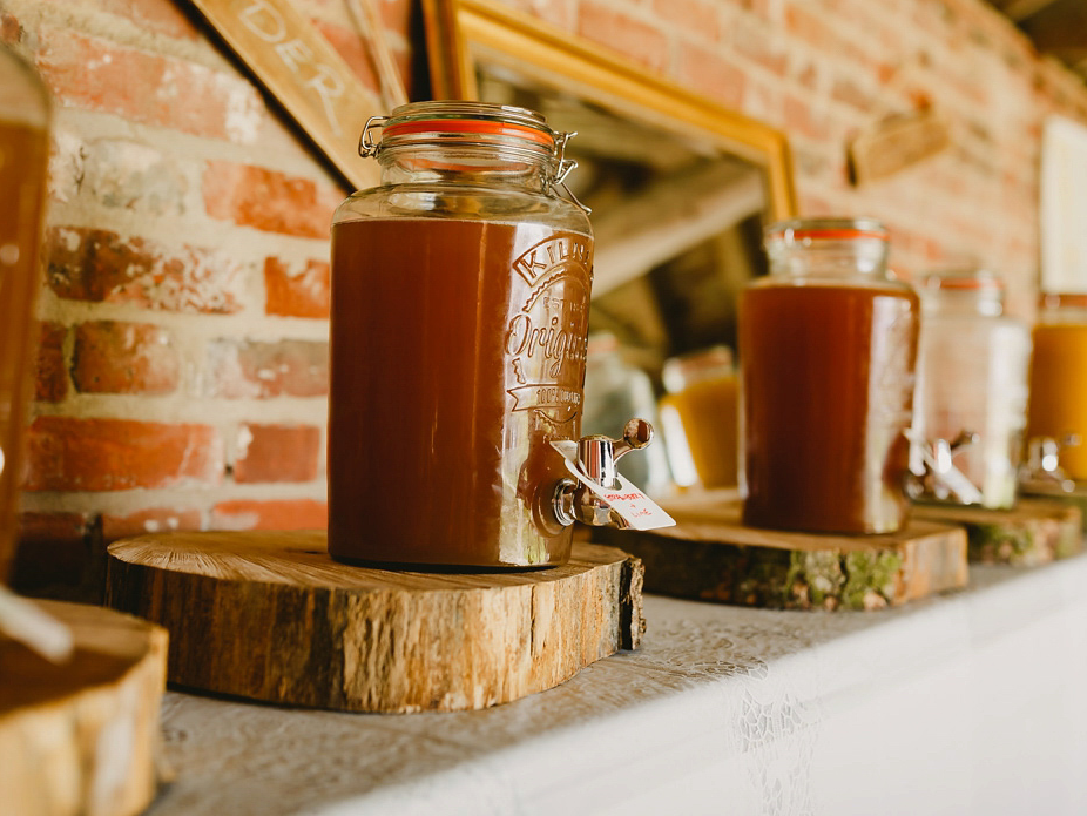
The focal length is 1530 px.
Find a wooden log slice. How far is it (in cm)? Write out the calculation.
Position in the image: (369, 620)
Endpoints: (112, 604), (640, 633)
Size in pixels = √((640 - 112)² + (633 - 604)²) = 529 px
True size ≈ 31.2 cm
Distance from the camera = focal length × true size / size in pixels = 1530 × 31.2 / 529 = 90.2 cm
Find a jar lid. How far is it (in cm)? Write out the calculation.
Position in the image: (826, 229)
Endpoints: (768, 230), (888, 230)
Size in pixels = 888 - 768 = 120 px
True size ≈ 10.6 cm
Distance from the camera = focal length × true size / size in pixels = 1530 × 10.6 / 120 = 135.2 cm
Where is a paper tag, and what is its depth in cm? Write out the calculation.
Position in the image: (618, 496)
Endpoints: (552, 446), (672, 525)
Size in pixels = √((672 - 552)² + (525 - 446)²) = 144 px
True size ≈ 9.2 cm
Distance from the camera = focal length × true size / size in pixels = 1530 × 9.2 / 144 = 97.7 cm
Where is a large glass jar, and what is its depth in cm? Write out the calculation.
Position in the image: (458, 343)
Endpoints: (441, 562), (474, 102)
Size in pixels = √((474 - 441)² + (562 - 102)²) = 461 px
True size ≈ 29.0 cm
Distance from the camera = focal length × true size / size in pixels = 1530 × 29.0 / 461 = 96.2 cm
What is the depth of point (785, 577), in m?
1.21
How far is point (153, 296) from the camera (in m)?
1.19
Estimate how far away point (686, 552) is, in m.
1.26
